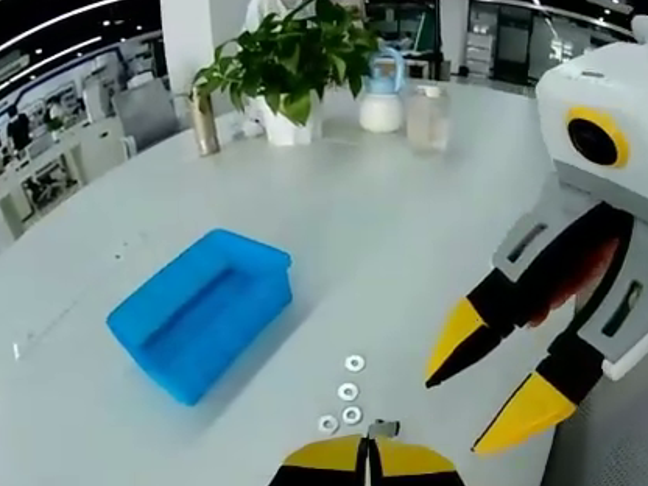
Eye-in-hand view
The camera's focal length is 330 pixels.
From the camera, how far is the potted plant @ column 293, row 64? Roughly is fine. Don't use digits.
Five hundred sixteen millimetres.
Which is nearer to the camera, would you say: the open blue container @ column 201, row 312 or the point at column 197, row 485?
The point at column 197, row 485.
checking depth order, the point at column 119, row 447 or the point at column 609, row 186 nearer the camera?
The point at column 609, row 186.
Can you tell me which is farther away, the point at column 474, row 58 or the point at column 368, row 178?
The point at column 474, row 58.
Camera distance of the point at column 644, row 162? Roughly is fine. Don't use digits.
Sixty-five millimetres.
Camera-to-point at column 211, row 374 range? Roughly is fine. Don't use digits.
Two hundred fifty-seven millimetres.
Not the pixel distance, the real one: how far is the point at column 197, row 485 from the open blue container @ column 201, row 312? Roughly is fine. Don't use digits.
One hundred eighty-four millimetres.
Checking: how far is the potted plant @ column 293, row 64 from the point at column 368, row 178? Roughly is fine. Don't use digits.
Two hundred forty-six millimetres.
